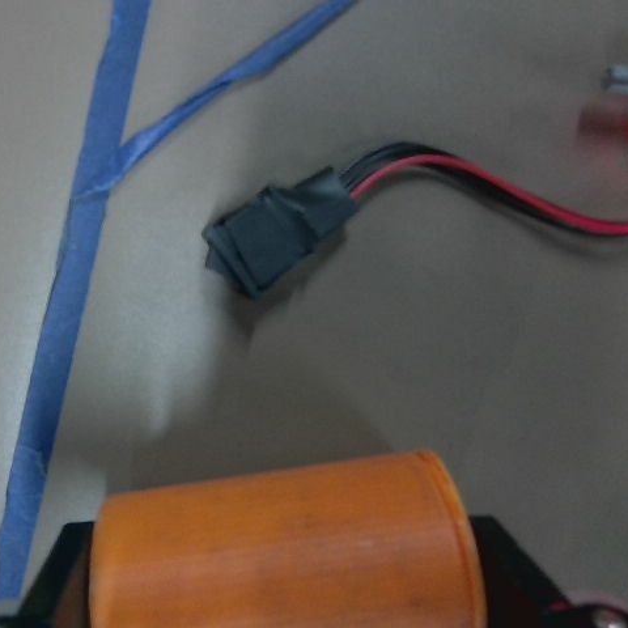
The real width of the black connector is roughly 0.7 inches.
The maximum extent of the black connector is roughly 1.5 inches.
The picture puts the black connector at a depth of 5.7 inches.
